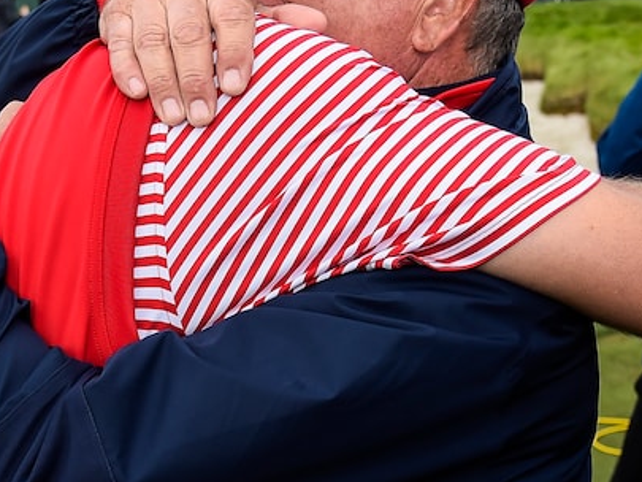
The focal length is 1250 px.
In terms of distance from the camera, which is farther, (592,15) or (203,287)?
(592,15)

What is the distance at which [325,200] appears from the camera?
1.18 m

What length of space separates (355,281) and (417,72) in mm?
386

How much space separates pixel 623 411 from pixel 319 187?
4695mm

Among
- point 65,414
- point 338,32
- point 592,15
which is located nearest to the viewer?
point 65,414

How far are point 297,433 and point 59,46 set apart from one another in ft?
2.25

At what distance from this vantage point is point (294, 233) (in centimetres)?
119

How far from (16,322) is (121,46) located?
0.31 m

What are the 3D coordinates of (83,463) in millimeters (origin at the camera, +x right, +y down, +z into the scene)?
(-212, 198, 1104)

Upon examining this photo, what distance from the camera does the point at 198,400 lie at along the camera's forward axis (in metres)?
1.12

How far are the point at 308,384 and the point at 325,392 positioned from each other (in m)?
0.02

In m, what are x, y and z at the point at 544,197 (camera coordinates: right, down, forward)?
(0.21, -0.04, 1.18)

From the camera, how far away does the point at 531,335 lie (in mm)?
1234

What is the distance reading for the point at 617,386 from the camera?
590 centimetres

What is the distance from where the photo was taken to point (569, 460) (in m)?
1.37

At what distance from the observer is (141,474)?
1.11m

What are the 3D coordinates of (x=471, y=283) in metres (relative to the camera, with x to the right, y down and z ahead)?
(0.14, 0.04, 1.20)

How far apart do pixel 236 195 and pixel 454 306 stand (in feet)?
0.75

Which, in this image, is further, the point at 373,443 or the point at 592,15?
the point at 592,15

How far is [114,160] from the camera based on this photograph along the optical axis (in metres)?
1.20

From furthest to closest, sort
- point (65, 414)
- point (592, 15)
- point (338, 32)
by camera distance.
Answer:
point (592, 15) > point (338, 32) > point (65, 414)

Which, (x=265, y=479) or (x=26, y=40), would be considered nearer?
(x=265, y=479)

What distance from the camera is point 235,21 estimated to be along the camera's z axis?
4.14 feet
